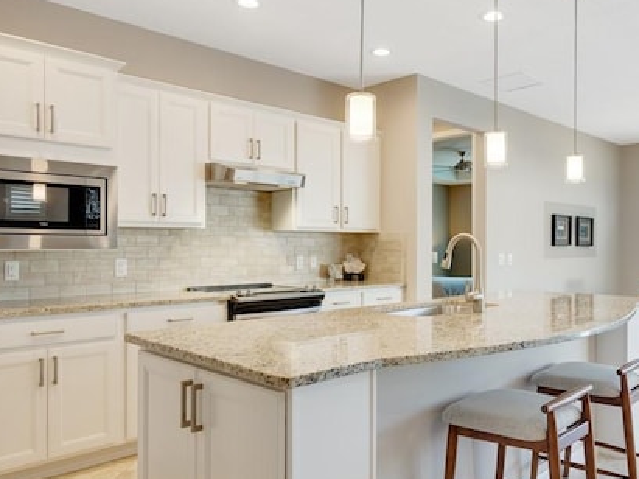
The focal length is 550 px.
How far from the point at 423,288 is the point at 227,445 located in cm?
311

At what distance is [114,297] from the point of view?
3.52 meters

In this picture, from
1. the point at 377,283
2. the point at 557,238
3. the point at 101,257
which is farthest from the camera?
the point at 557,238

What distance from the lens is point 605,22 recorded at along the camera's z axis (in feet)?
11.0

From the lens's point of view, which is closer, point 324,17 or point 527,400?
point 527,400

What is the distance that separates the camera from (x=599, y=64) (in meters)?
4.17

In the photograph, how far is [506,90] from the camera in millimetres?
4992

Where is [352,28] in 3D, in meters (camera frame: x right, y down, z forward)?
(0.23, -1.42, 3.69)

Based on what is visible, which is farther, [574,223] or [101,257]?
[574,223]

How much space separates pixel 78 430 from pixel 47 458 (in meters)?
0.18

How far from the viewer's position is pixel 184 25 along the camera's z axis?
3789 millimetres

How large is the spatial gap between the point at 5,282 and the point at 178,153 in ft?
4.06

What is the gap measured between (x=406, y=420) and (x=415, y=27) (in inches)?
104

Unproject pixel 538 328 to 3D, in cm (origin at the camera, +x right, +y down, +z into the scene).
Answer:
(83, 34, 200)

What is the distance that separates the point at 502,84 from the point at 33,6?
358cm

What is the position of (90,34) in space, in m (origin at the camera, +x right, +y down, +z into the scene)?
(-1.43, -1.30, 3.67)

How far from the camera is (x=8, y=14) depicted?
338 cm

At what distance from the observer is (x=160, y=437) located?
77.6 inches

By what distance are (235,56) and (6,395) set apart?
2.74 m

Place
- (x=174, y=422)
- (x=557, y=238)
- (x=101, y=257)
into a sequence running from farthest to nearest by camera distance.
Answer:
(x=557, y=238)
(x=101, y=257)
(x=174, y=422)

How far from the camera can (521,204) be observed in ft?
18.7

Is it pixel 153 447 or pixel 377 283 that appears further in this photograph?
pixel 377 283

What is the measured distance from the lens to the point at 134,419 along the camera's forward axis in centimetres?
330
